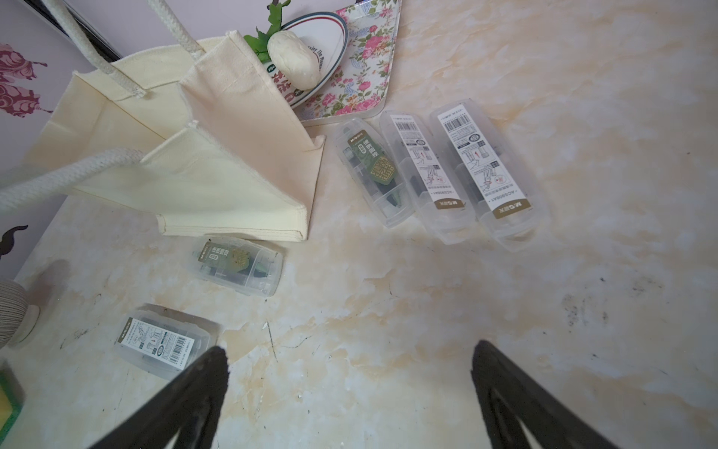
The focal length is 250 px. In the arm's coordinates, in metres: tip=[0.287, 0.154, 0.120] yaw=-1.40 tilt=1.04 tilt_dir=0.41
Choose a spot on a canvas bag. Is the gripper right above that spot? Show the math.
Canvas bag: at (158, 124)
Going straight down, the gripper lands at: (407, 368)
Offset right in the image ≈ -0.268 m
Offset up in the image ≈ 0.246 m
Image right, in the arm's axes = (cos(yaw), sin(yaw)) = (cos(-1.40), sin(-1.40)) = (0.170, -0.985)
Image up, in the arm's axes = (-sin(yaw), cos(yaw)) = (0.985, 0.170)
Move = offset right × image right + offset up × image up = -0.268 × (0.170, -0.985) + 0.246 × (0.985, 0.170) = (0.197, 0.306) m
Target = tip + move = (0.287, 0.154) + (0.197, 0.306) = (0.484, 0.460) m
Distance to move = √(0.197² + 0.306²) = 0.364 m
Lined up (within 0.02 m)? 0.364 ≥ 0.02, so no
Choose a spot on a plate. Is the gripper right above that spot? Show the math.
Plate: at (320, 28)
Going straight down, the gripper lands at: (407, 368)
Offset right in the image ≈ -0.079 m
Offset up in the image ≈ 0.417 m
Image right, in the arm's axes = (cos(yaw), sin(yaw)) = (cos(-1.40), sin(-1.40)) = (0.170, -0.985)
Image up, in the arm's axes = (-sin(yaw), cos(yaw)) = (0.985, 0.170)
Move = offset right × image right + offset up × image up = -0.079 × (0.170, -0.985) + 0.417 × (0.985, 0.170) = (0.397, 0.149) m
Target = tip + move = (0.287, 0.154) + (0.397, 0.149) = (0.684, 0.303) m
Distance to move = √(0.397² + 0.149²) = 0.424 m
Lined up (within 0.02 m)? 0.424 ≥ 0.02, so no
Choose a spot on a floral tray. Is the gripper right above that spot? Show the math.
Floral tray: at (352, 95)
Going straight down, the gripper lands at: (407, 368)
Offset right in the image ≈ -0.037 m
Offset up in the image ≈ 0.281 m
Image right, in the arm's axes = (cos(yaw), sin(yaw)) = (cos(-1.40), sin(-1.40)) = (0.170, -0.985)
Image up, in the arm's axes = (-sin(yaw), cos(yaw)) = (0.985, 0.170)
Move = offset right × image right + offset up × image up = -0.037 × (0.170, -0.985) + 0.281 × (0.985, 0.170) = (0.270, 0.084) m
Target = tip + move = (0.287, 0.154) + (0.270, 0.084) = (0.557, 0.238) m
Distance to move = √(0.270² + 0.084²) = 0.283 m
Lined up (within 0.02 m)? 0.283 ≥ 0.02, so no
